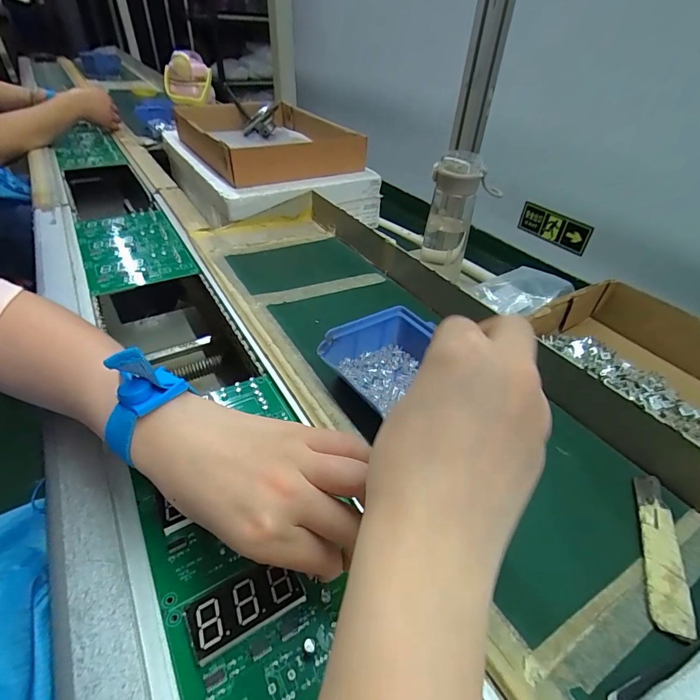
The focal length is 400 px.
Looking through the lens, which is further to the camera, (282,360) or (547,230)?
(547,230)

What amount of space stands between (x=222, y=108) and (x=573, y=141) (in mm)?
1127

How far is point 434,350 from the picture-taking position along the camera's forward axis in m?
0.16

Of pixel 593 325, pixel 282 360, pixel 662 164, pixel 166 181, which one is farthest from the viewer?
pixel 662 164

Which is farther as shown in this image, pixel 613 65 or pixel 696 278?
pixel 696 278

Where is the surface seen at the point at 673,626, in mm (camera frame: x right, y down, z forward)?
(176, 150, 216)

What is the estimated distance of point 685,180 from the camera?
1398 mm

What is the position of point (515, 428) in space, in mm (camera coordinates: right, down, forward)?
(63, 30, 151)

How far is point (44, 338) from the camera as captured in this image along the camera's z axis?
26.6cm

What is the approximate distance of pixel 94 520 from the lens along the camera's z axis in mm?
249

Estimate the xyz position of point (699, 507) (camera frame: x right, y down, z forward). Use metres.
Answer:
(0.241, 0.109, 0.274)

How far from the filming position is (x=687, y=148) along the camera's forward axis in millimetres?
1303

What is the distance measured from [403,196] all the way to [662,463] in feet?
8.61

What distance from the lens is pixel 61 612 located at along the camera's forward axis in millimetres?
212

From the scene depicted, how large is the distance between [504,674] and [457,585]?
117 mm

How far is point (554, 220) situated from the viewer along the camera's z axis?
1.76 metres

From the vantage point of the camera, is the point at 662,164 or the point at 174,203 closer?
the point at 174,203

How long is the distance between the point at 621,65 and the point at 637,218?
2.384ft

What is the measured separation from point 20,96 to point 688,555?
1.60 meters

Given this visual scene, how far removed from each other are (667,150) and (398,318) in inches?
59.50

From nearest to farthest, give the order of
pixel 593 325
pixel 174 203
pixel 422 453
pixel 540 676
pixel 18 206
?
pixel 422 453 → pixel 540 676 → pixel 593 325 → pixel 174 203 → pixel 18 206

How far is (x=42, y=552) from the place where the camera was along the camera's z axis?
14.94 inches

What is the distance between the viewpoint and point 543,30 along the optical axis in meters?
0.87
